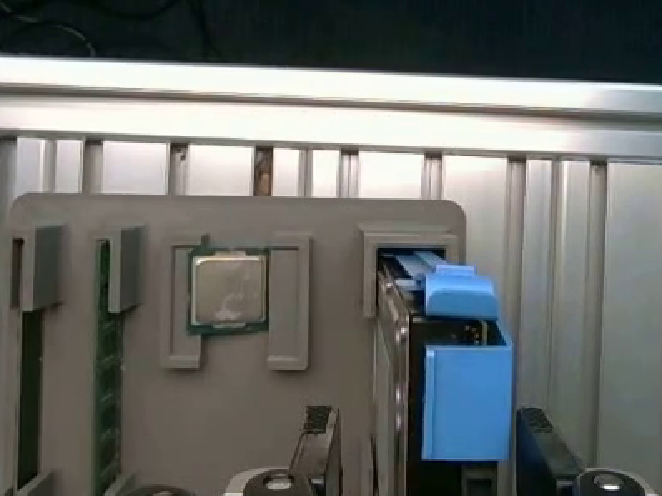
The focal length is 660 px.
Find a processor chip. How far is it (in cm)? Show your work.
Position in the image: (228, 278)
Edge pixels: (228, 250), (228, 328)
Size in the image = 328 - 250 = 78 px
Actual size: about 3.5 cm
Depth = focal length * actual size / size in the image = 660 * 3.5 / 78 = 29.6 cm
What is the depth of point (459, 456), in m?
0.15
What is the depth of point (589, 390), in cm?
31.2
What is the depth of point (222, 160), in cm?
30.9
